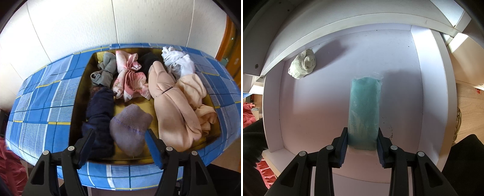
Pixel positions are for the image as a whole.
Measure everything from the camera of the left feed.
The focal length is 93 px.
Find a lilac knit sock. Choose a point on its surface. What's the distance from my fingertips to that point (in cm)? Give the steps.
Where the fingertips would meet: at (119, 128), depth ≈ 13.1 cm
Lilac knit sock: at (129, 128), depth ≈ 13.6 cm
Forward = object depth − fingertip depth = 13.6 − 13.1 = 0.5 cm
Right of the fingertips ≈ 1.4 cm
Down from the fingertips ≈ 0.2 cm
Distance = √(forward² + right² + down²) = √(0.5² + 1.4² + 0.2²) = 1.5 cm
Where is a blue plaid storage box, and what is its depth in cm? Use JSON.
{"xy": [45, 108], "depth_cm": 22.3}
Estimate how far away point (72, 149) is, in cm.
6.7
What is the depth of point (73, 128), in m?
0.137
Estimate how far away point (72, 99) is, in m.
0.228
